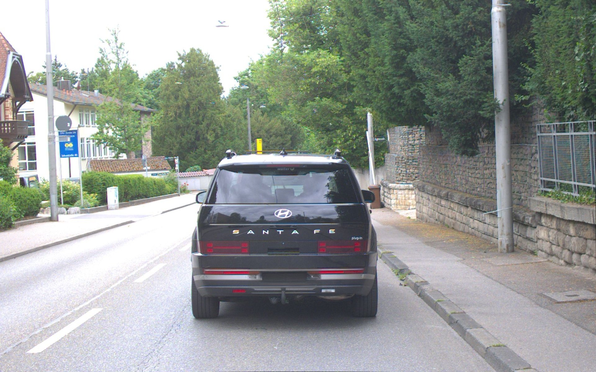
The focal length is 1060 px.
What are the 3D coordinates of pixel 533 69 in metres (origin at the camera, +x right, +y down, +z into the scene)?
(3.96, -1.86, 17.74)

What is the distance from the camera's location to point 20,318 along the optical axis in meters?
11.9

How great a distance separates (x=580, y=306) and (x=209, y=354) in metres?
3.92

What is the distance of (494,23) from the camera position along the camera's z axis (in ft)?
55.8

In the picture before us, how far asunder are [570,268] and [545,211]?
1.24m

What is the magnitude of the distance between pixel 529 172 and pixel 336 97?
37.9m

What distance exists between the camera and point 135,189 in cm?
5927

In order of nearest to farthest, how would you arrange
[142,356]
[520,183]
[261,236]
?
1. [142,356]
2. [261,236]
3. [520,183]

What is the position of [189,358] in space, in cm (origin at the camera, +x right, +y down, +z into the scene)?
(-90, 148, 897)

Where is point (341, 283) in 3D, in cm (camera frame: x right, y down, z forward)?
(42, 93, 987)

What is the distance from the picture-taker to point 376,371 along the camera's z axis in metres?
8.27

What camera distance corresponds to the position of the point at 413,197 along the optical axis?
3696cm

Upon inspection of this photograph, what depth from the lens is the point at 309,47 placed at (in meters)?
53.3

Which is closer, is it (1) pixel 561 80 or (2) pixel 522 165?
(1) pixel 561 80

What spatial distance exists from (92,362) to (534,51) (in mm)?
10488

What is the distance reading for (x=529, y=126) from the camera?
18107 mm

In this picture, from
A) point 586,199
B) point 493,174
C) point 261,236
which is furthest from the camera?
point 493,174

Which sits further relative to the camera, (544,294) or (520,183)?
(520,183)

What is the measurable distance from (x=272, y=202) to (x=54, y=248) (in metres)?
14.2

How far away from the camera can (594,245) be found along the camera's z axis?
13.2 meters

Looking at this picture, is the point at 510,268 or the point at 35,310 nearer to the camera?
the point at 35,310

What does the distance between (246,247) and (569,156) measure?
20.5ft

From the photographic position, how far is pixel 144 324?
11.1m
